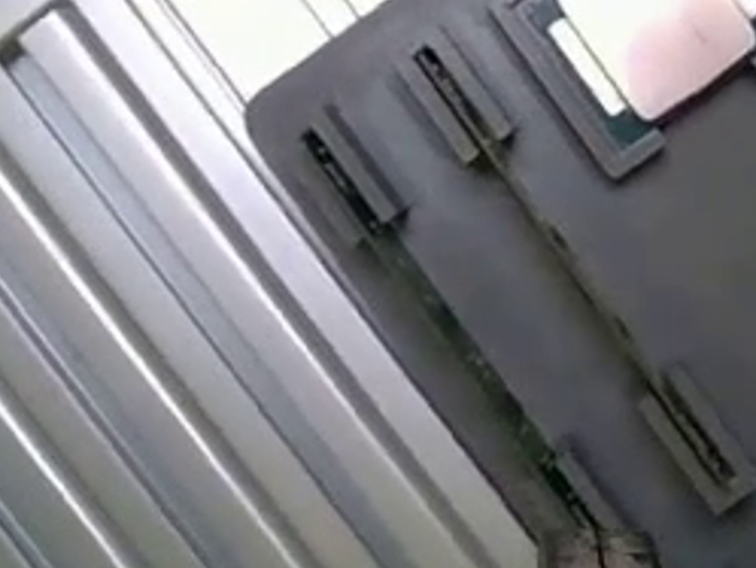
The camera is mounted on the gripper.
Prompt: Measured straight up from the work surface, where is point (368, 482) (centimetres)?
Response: Its height is 0.0 centimeters.

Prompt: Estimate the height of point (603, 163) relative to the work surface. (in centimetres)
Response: It's 1.9 centimeters up.

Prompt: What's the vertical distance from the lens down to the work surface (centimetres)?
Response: The camera is at 33.2 centimeters.

